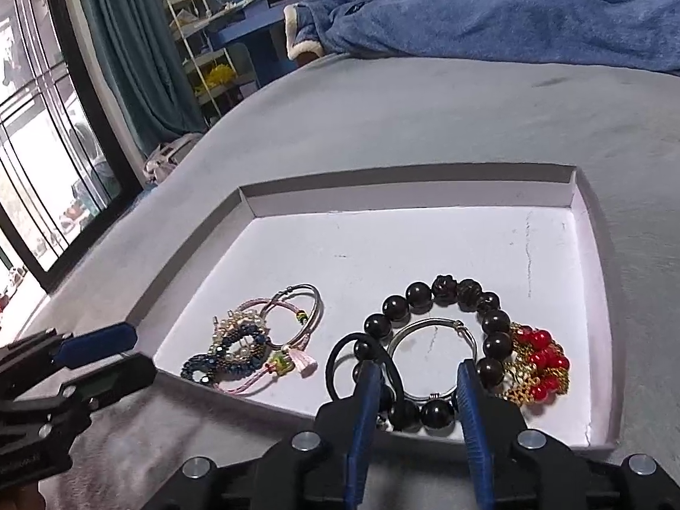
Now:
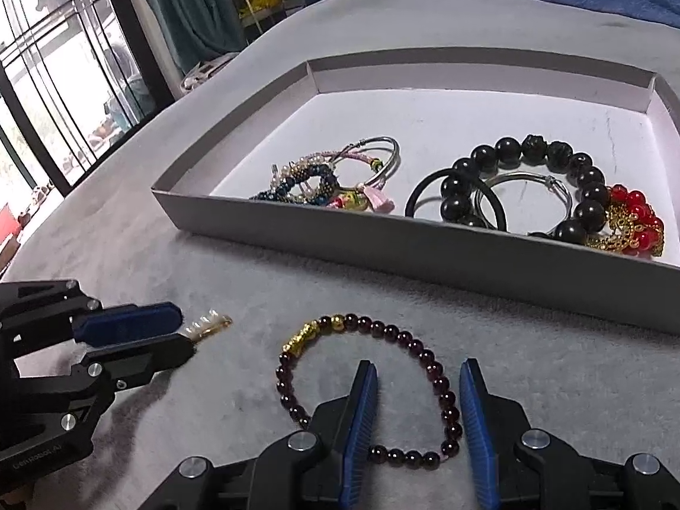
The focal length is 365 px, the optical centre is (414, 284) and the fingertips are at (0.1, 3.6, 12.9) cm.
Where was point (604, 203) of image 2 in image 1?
[504, 355]
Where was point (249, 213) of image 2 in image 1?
[193, 387]
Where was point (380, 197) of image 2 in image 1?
[302, 360]
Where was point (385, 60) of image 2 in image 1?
[310, 185]
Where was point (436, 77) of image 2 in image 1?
[359, 200]
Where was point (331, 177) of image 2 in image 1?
[261, 337]
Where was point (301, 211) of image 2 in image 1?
[230, 397]
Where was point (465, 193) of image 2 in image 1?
[372, 359]
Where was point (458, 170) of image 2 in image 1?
[367, 332]
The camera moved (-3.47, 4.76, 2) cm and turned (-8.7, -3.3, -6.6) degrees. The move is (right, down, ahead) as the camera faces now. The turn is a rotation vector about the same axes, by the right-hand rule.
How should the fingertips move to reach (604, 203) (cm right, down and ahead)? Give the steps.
Same point in image 1: (504, 355)
Lens distortion: too large to triangulate
Estimated depth ≈ 14.3 cm
Right of the camera ≈ 8.4 cm
Down from the camera ≈ -3.6 cm
Offset = (right, down, depth) − fingertips = (8.4, -3.6, 14.3) − (0.1, 3.6, 12.9) = (8.3, -7.2, 1.4) cm
Would closing now pinch that exact spot? no
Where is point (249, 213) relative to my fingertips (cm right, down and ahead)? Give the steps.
Same point in image 1: (193, 387)
Lens distortion: too large to triangulate
Estimated depth ≈ 15.0 cm
Right of the camera ≈ -7.4 cm
Down from the camera ≈ -3.2 cm
Offset = (right, down, depth) − fingertips = (-7.4, -3.2, 15.0) − (0.1, 3.6, 12.9) = (-7.5, -6.8, 2.1) cm
Would closing now pinch that exact spot? no
